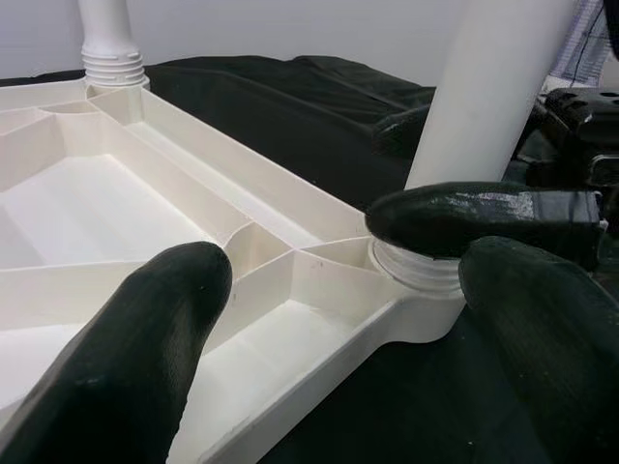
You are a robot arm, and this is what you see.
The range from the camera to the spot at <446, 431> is 181mm.
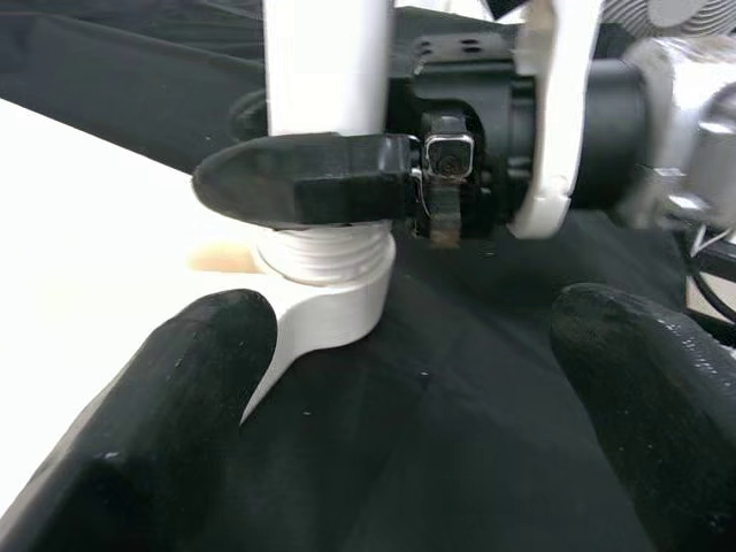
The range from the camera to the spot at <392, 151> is 124mm.
